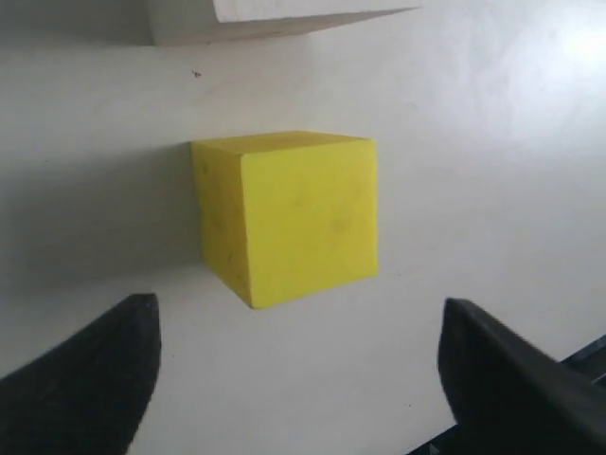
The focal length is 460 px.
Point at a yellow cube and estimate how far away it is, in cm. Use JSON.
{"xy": [287, 198], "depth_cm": 17.4}
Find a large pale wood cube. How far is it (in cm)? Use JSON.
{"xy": [180, 21], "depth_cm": 16.2}
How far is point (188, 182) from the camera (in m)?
0.22
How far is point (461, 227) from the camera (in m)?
0.32
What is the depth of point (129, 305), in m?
0.11
